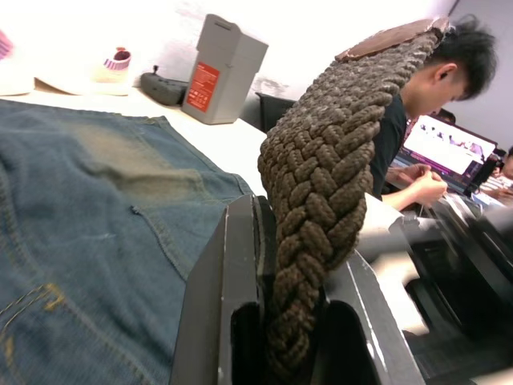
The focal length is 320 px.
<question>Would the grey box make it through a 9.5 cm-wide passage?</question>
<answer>no</answer>
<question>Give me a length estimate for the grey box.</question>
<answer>18.3 cm</answer>
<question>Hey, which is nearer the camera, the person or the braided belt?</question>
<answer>the braided belt</answer>
